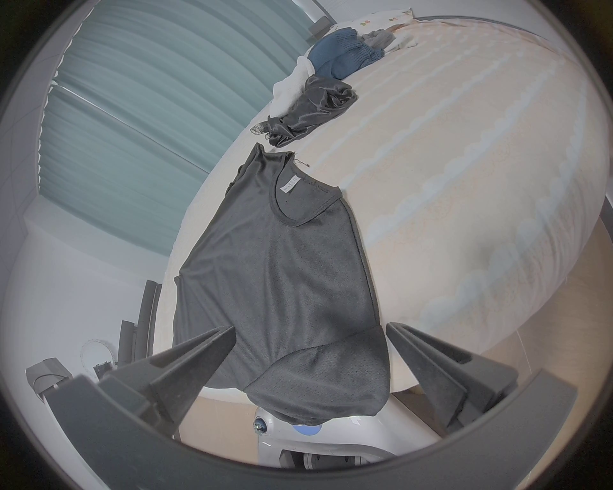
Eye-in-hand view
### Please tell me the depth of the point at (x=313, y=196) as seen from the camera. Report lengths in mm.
205mm

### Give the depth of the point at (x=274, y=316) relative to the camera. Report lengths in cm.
17cm

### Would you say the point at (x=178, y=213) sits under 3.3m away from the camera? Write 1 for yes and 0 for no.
1

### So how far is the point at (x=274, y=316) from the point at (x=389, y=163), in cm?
20cm

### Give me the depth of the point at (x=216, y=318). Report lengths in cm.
24cm

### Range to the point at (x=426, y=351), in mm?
53mm

